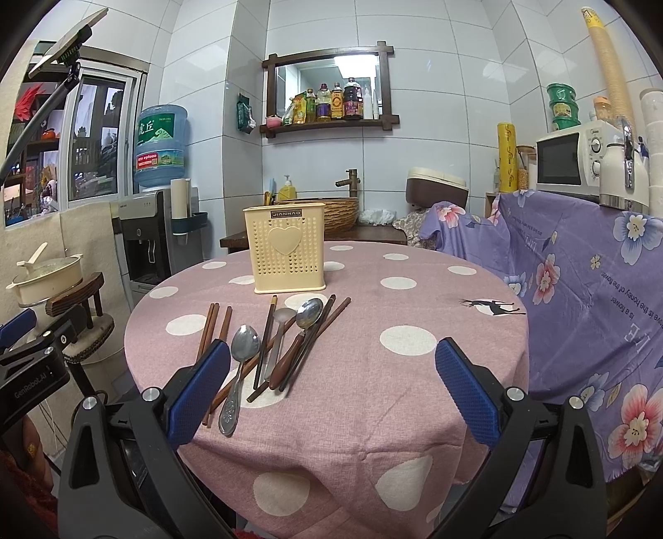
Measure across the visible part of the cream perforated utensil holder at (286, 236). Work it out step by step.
Real size ~ 12.9 cm
Edge pixels: (250, 250), (323, 246)
Apparent size = sqrt((323 - 250)**2 + (250 - 246)**2) = 73 px
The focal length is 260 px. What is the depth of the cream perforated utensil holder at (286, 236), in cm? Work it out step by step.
Depth = focal length * real size / apparent size = 260 * 12.9 / 73 = 45.9 cm
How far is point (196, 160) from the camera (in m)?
1.033
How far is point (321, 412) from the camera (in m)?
0.193
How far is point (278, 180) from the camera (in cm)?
139.3
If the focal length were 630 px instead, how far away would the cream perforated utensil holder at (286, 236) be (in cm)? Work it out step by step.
Depth = focal length * real size / apparent size = 630 * 12.9 / 73 = 111.3 cm
